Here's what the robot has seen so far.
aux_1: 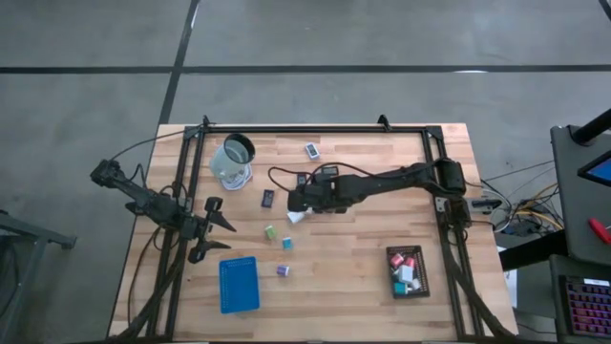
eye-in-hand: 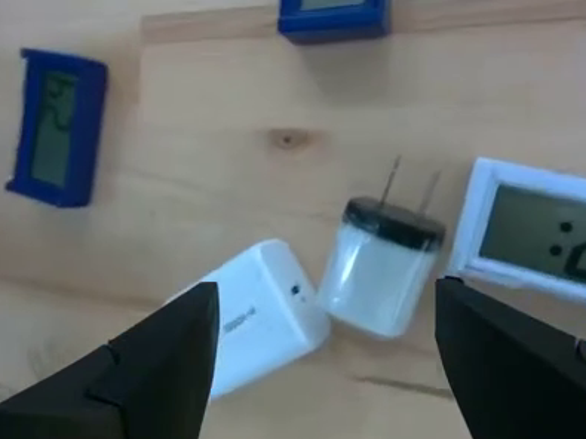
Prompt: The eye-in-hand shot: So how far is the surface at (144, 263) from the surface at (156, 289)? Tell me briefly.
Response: About 12 millimetres.

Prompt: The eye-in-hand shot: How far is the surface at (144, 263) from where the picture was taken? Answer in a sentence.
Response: The camera is 204 millimetres from the surface at (144, 263).

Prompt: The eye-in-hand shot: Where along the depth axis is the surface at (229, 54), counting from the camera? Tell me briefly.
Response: Somewhere near 183 millimetres.

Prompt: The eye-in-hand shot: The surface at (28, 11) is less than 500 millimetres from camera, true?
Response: Yes.

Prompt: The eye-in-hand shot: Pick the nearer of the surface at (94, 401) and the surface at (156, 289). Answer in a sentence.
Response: The nearer one is the surface at (94, 401).

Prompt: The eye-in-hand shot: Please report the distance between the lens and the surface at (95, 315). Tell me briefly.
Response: Close to 216 millimetres.

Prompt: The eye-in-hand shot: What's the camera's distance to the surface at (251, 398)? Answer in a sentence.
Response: The depth is 190 millimetres.

